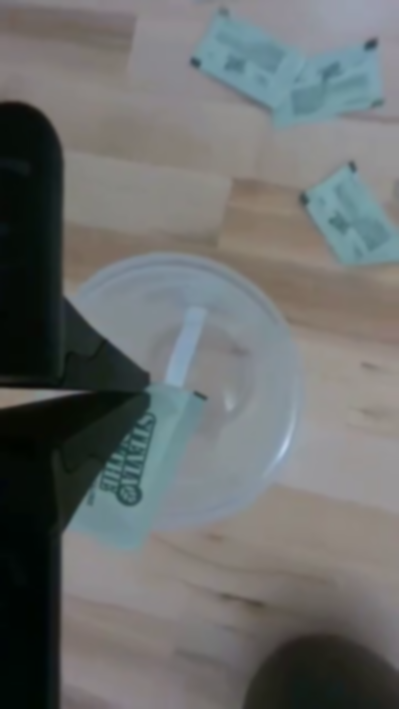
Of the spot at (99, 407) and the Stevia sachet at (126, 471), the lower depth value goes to the spot at (99, 407).
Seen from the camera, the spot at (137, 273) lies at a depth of 14.0 cm.
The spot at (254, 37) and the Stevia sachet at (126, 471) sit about 25.3 cm from each other.
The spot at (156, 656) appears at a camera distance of 23.6 cm.
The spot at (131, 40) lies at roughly 22.2 cm from the camera.
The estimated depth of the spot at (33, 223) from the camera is 3.6 cm.
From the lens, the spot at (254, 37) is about 21.2 cm away.
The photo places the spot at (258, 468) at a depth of 14.0 cm.
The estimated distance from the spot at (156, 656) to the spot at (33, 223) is 29.2 cm.
